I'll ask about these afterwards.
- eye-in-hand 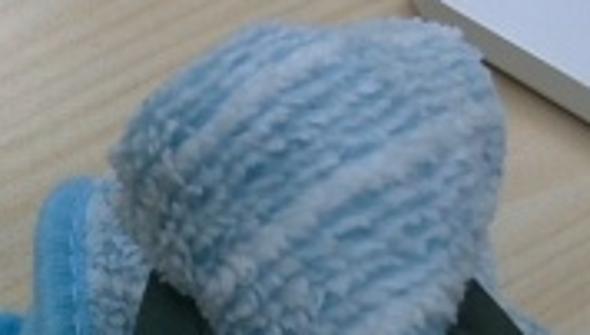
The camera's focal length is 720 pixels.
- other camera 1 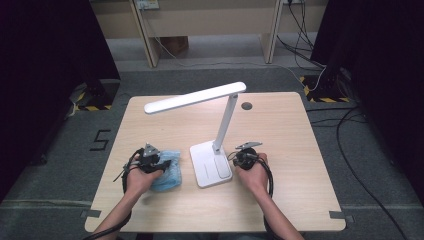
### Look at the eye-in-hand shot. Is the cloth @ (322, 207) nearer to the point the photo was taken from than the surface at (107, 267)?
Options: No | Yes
Yes

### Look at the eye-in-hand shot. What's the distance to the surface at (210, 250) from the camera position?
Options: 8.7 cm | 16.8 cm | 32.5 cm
8.7 cm

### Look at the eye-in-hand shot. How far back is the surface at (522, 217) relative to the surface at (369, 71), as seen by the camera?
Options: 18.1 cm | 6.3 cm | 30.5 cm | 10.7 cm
6.3 cm

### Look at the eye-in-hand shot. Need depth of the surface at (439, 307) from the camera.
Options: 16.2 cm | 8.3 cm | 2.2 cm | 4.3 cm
8.3 cm

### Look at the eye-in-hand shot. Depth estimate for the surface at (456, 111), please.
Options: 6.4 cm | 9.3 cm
9.3 cm

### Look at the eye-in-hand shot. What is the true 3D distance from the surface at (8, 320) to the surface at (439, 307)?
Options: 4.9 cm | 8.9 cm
8.9 cm

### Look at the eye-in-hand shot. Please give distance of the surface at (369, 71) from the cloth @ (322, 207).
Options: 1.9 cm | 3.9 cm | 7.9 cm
1.9 cm

